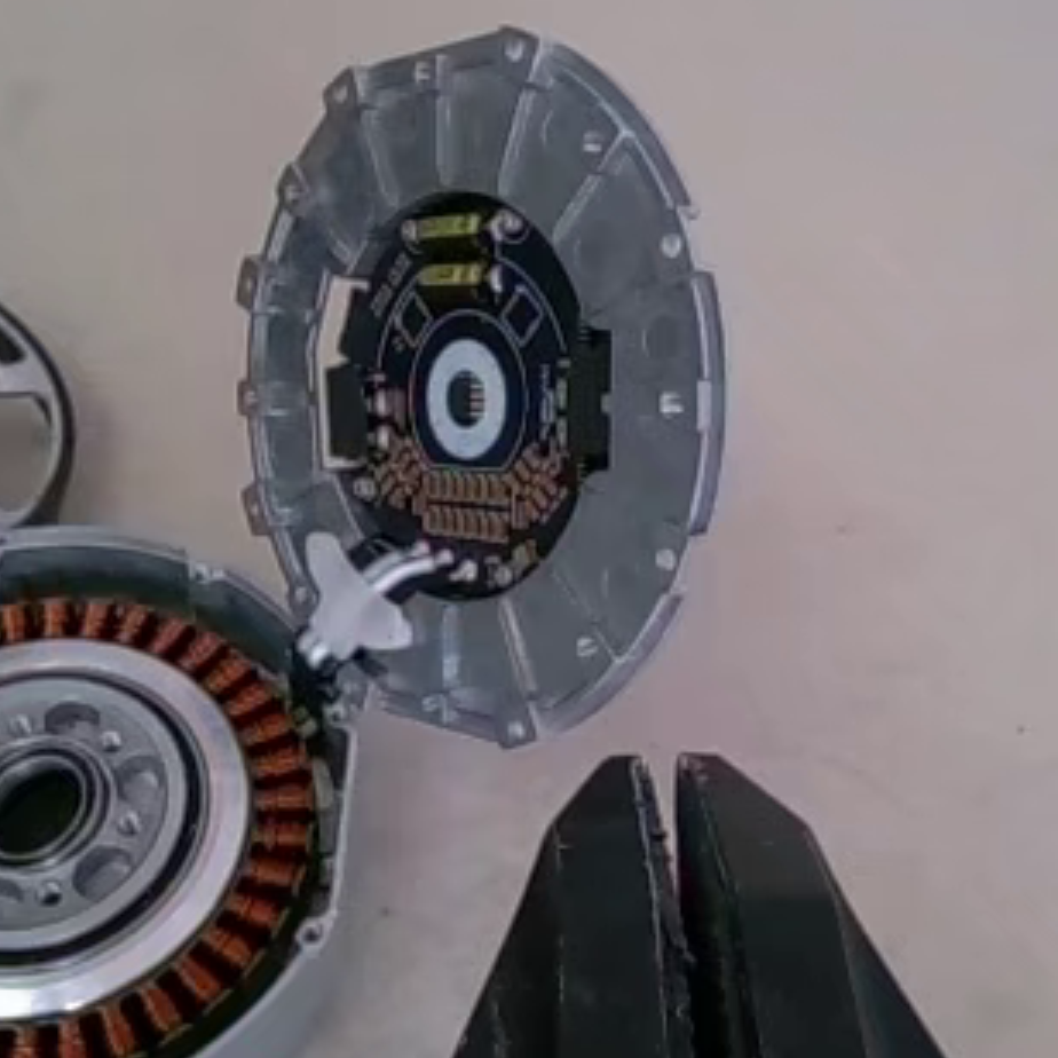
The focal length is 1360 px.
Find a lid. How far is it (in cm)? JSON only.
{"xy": [482, 389], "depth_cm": 18.2}
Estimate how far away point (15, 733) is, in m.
0.20
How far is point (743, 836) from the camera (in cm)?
8.5
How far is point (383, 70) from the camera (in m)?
0.18
